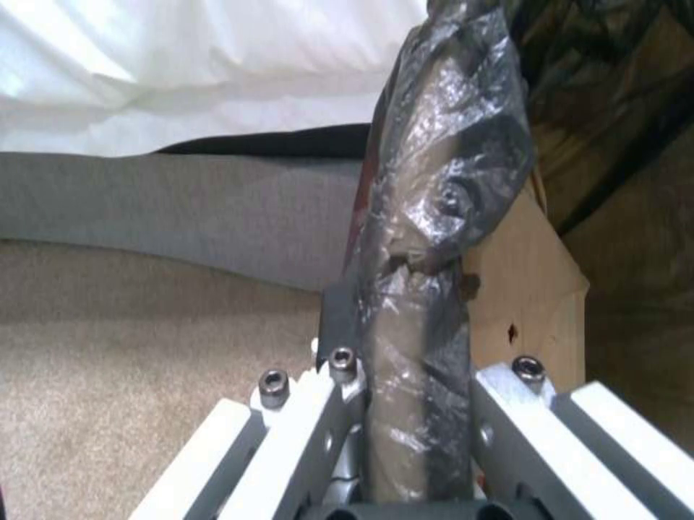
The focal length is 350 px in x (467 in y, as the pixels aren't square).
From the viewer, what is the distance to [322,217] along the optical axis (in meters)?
0.47

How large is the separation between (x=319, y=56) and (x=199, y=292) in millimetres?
378

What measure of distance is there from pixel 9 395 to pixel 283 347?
34.4cm

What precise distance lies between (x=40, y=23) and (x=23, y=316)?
394 millimetres

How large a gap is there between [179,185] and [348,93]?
0.28 m

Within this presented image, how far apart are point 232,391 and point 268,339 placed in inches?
3.00

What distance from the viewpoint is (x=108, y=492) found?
0.40 metres

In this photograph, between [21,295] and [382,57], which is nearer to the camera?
[382,57]

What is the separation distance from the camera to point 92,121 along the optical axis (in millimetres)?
314

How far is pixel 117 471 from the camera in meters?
0.41

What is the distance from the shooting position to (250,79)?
0.30 meters

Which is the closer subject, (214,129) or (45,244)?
(214,129)

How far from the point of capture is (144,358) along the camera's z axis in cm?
48.7

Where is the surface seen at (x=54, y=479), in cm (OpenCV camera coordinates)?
(-33.7, 18.8, 39.9)

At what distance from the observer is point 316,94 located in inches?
12.34

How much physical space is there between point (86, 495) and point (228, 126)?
1.158 ft

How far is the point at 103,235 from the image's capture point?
0.54m

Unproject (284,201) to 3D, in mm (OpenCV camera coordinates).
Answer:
(-82, -60, 463)

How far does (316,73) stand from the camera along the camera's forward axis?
0.29 m

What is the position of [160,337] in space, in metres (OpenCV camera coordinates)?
(-0.270, 0.081, 0.505)
